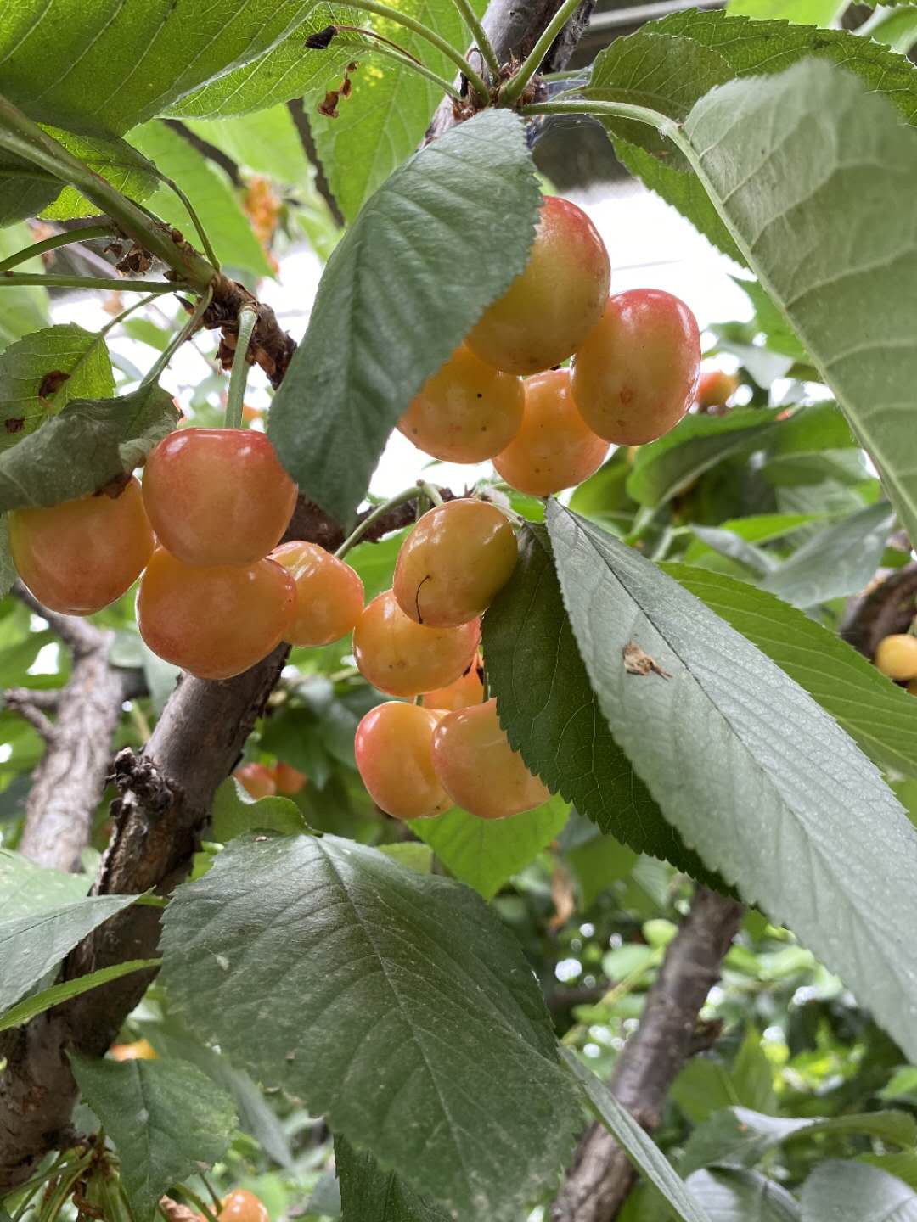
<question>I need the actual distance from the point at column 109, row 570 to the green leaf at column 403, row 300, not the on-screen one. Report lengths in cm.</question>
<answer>About 6.2 cm.</answer>
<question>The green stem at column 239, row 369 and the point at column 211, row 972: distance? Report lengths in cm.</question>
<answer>About 9.1 cm.</answer>
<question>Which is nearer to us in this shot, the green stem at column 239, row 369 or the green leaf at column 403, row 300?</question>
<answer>The green leaf.</answer>
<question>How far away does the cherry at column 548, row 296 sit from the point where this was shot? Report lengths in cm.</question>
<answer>About 23.2 cm.</answer>
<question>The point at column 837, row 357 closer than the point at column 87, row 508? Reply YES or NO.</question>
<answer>YES.</answer>
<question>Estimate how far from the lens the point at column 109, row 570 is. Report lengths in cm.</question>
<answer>About 24.0 cm.</answer>
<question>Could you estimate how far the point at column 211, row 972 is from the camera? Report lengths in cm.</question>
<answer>About 23.3 cm.</answer>
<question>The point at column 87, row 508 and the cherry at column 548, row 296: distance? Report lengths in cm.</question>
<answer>About 7.3 cm.</answer>
